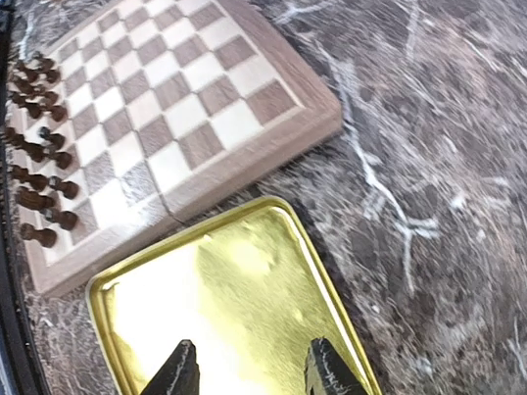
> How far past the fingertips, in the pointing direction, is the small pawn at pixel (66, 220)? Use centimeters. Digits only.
14.1
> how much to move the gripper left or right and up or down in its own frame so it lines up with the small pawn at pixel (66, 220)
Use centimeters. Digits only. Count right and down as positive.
-14.8, 4.1
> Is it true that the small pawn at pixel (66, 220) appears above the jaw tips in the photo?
yes
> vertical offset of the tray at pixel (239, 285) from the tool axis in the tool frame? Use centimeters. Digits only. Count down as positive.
7.5
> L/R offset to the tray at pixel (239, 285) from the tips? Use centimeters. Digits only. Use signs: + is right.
-0.9
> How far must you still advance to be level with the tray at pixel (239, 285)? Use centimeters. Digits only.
11.3
